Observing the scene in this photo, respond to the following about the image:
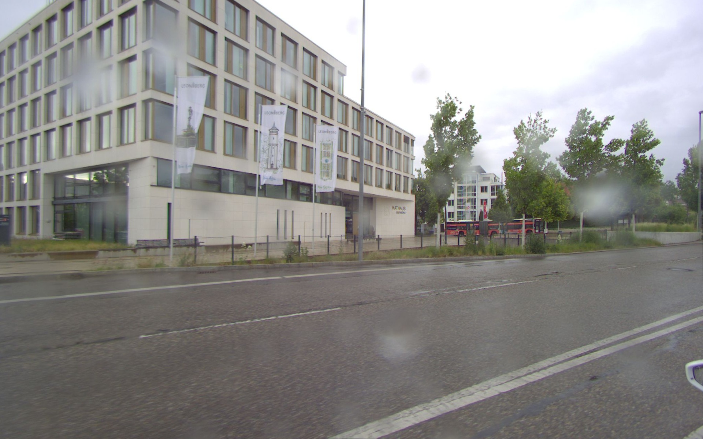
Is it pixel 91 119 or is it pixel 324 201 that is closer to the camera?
pixel 91 119

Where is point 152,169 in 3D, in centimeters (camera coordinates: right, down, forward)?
(-1360, -339, 2431)

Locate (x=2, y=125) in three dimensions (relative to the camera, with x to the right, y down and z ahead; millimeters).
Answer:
(-37220, -9825, 38119)

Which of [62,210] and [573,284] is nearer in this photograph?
[573,284]

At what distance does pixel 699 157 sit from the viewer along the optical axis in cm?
3028

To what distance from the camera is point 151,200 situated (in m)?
24.2

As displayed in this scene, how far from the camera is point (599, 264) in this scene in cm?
1175

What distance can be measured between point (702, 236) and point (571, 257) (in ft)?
64.5

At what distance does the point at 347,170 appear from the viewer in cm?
4515

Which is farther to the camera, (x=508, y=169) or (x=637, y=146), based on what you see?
(x=637, y=146)

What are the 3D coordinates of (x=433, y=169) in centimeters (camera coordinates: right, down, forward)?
(318, -202, 1440)

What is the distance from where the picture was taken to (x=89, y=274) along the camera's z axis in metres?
9.39

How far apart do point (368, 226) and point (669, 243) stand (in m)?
38.0

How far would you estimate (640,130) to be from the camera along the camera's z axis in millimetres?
22048

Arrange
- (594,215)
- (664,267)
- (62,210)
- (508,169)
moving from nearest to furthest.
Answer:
1. (664,267)
2. (508,169)
3. (62,210)
4. (594,215)

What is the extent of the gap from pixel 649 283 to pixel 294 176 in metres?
31.6

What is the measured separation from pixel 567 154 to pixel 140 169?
1062 inches

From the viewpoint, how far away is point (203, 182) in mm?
28073

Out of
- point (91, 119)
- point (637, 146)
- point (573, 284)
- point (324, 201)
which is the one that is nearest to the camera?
point (573, 284)

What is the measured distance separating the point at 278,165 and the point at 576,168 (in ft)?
53.3

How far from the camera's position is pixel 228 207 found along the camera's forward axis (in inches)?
1163

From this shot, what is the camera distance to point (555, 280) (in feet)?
28.7

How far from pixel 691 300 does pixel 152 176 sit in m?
26.9
